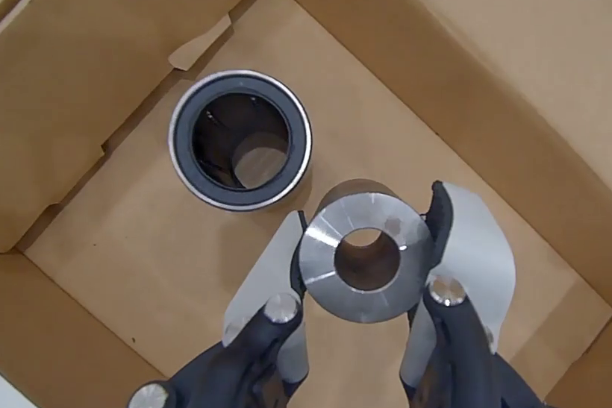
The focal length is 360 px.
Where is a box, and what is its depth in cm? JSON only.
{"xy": [483, 21], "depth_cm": 13.1}
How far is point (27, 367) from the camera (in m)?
0.14
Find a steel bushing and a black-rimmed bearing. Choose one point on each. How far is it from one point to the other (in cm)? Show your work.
Steel bushing: at (321, 251), depth ~ 10.5 cm
Black-rimmed bearing: at (182, 143), depth ~ 12.8 cm
Gap in the image plane ~ 6.3 cm
Depth gap = 12.8 - 10.5 = 2.3 cm
Total distance = sqrt(gap in the image plane**2 + depth gap**2) = sqrt(6.3**2 + 2.3**2) = 6.7 cm
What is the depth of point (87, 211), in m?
0.19
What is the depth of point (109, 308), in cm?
19.0
